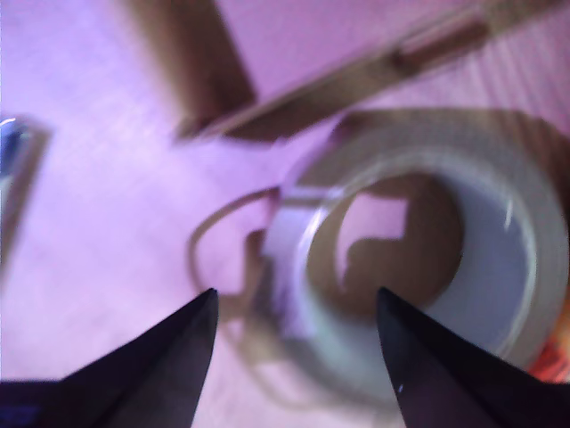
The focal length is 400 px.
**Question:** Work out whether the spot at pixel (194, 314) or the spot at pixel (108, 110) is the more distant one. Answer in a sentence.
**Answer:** It would be the spot at pixel (108, 110).

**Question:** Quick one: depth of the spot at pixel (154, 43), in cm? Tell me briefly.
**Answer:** 16.5 cm, roughly.

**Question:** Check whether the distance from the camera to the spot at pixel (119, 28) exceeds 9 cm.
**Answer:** yes

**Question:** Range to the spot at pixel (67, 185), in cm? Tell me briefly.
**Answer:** Roughly 17.4 cm.

